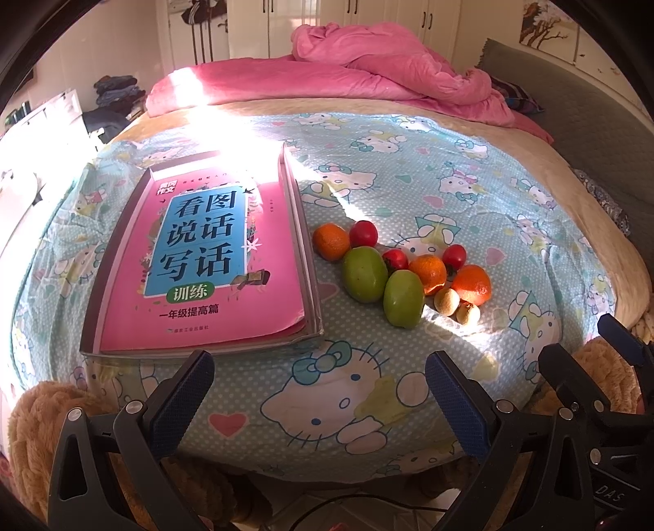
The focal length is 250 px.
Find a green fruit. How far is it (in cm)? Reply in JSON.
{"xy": [364, 275], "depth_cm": 21.7}
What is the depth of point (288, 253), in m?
0.247
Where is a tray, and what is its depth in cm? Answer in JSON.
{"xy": [301, 229], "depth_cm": 23.2}
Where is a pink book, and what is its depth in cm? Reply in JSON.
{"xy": [204, 266], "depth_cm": 23.3}
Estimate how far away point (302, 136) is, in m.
0.425
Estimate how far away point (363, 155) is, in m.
0.394
